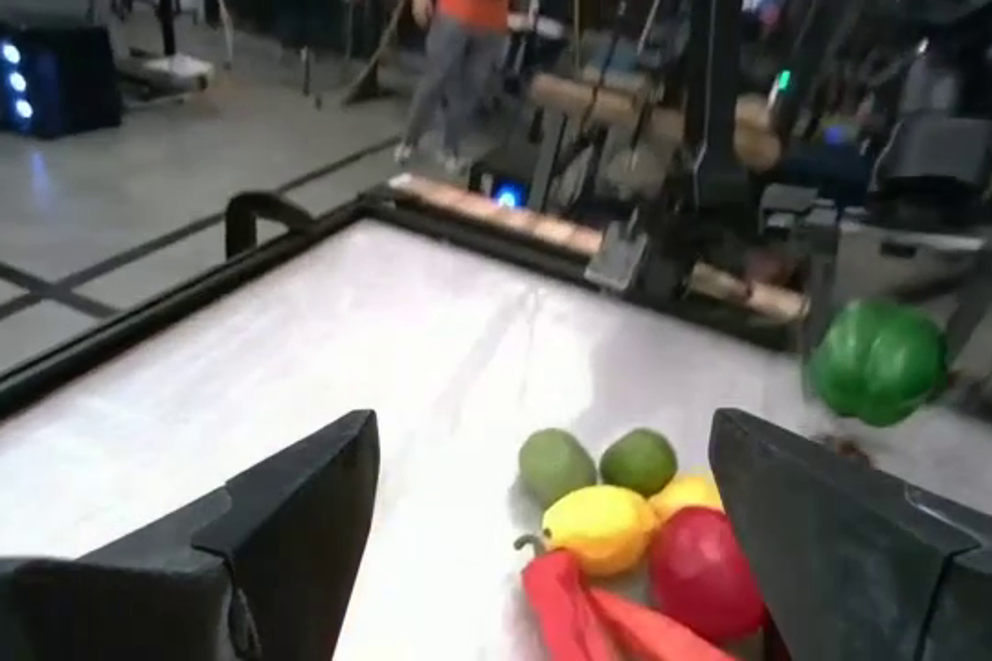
<question>Would the yellow lemon near x=601, y=522 make it through a 1.4 inches-wide passage? Write 1 for yes and 0 for no.</question>
<answer>0</answer>
